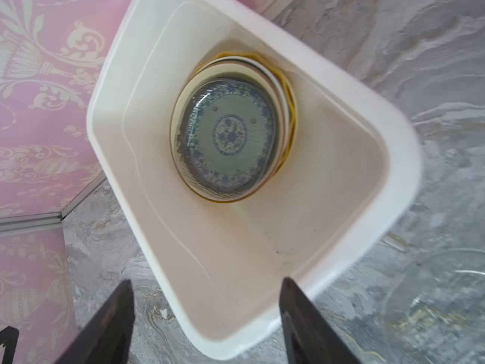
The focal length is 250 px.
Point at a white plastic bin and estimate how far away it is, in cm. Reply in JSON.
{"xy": [221, 252], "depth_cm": 30.4}
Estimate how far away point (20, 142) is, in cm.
47.4
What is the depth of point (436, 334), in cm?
25.2
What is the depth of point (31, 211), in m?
0.76
